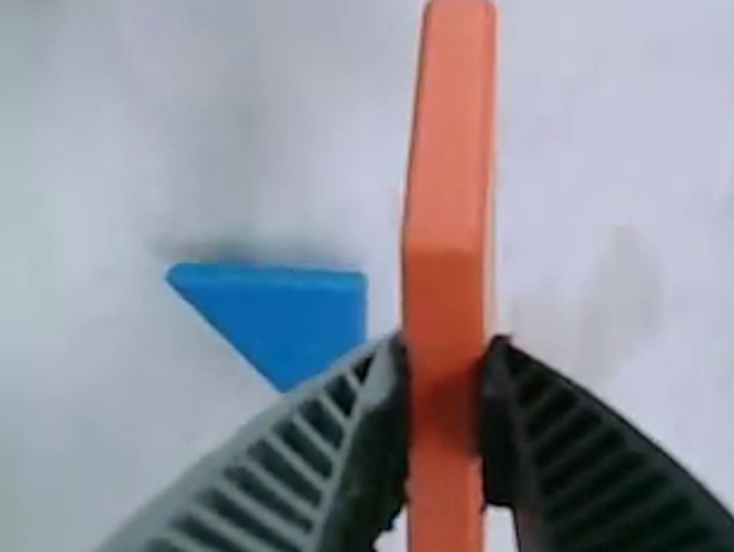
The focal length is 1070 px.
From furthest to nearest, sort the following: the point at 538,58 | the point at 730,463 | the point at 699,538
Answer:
the point at 730,463
the point at 538,58
the point at 699,538

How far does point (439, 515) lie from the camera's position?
0.129m

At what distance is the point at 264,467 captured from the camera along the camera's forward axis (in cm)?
10.7

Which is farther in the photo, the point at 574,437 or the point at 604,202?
the point at 604,202

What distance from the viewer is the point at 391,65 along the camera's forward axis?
179mm

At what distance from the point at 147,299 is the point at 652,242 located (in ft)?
0.298

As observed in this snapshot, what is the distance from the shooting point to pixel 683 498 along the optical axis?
0.097 meters

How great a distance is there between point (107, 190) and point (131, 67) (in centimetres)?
2.3

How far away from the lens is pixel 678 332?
190 millimetres

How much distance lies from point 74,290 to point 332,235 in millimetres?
48

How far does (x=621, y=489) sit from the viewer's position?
100 mm

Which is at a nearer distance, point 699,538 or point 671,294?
point 699,538

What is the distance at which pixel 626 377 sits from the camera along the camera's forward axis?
0.194 metres

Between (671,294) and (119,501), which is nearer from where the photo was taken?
(671,294)

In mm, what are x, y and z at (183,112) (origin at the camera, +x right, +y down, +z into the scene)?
(-31, -28, 186)

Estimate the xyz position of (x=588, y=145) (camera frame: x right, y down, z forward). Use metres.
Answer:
(0.038, -0.022, 0.180)

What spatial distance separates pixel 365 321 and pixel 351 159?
2.8 centimetres

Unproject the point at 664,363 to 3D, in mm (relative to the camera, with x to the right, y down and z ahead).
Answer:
(54, 16, 192)

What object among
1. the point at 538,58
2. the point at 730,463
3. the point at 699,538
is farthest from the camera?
the point at 730,463

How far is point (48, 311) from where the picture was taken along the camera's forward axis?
20.2 cm

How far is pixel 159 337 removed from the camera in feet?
0.661

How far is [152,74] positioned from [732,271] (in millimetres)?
106

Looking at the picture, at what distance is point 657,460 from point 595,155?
88mm
